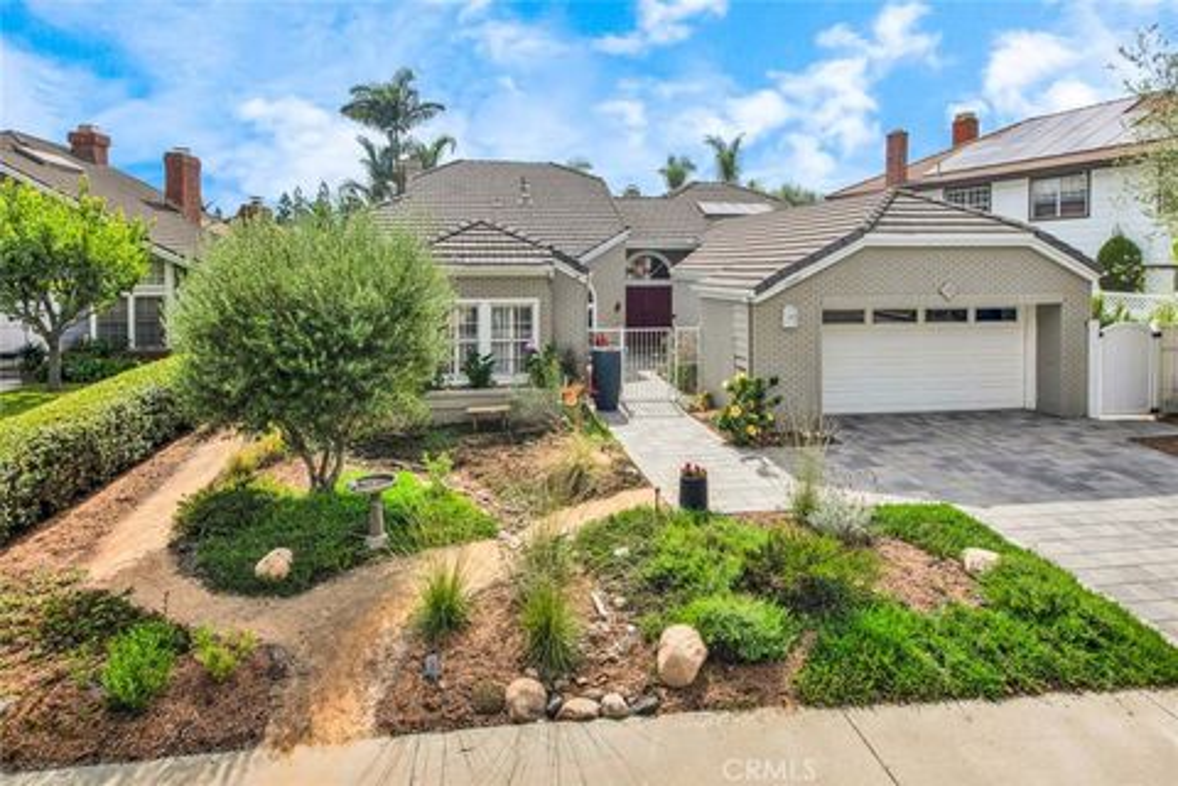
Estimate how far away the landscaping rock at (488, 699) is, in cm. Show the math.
Edges: (489, 679), (488, 715)
True size: about 25.7 cm
Size in the image = sqrt((489 - 488)^2 + (715 - 679)^2) = 36 px
Focal length: about 830 px
Depth = focal length * true size / size in the image = 830 * 25.7 / 36 = 592.5 cm
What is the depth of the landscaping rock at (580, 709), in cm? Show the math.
Edges: (557, 710), (600, 710)
True size: about 31.1 cm
Size in the image = 600 - 557 = 43 px
Depth = focal length * true size / size in the image = 830 * 31.1 / 43 = 600.3 cm
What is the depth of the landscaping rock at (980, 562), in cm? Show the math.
Edges: (960, 559), (1000, 559)
True size: about 39.6 cm
Size in the image = 1000 - 960 = 40 px
Depth = focal length * true size / size in the image = 830 * 39.6 / 40 = 821.7 cm
